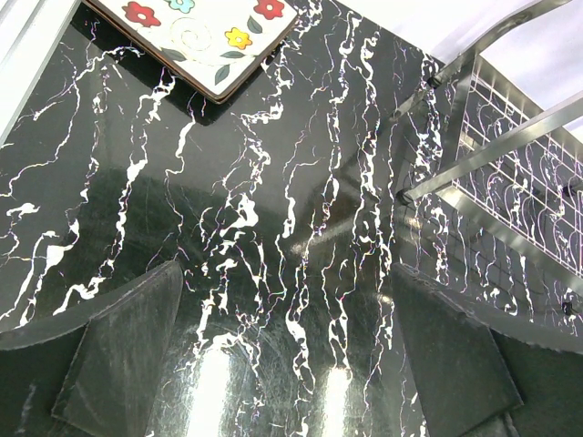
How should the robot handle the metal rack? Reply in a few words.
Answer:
Grip a metal bar and lift gently.
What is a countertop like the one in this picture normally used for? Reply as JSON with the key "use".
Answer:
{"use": "setting things down and working on"}
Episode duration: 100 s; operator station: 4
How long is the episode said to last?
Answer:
The episode is said to last 100 s.
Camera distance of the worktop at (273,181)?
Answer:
43.1 centimetres
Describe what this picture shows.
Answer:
Two dark gripper fingers reach over a shiny black surface with white veins, with a flower-patterned board or tile at the top and a metal wire rack on the right.
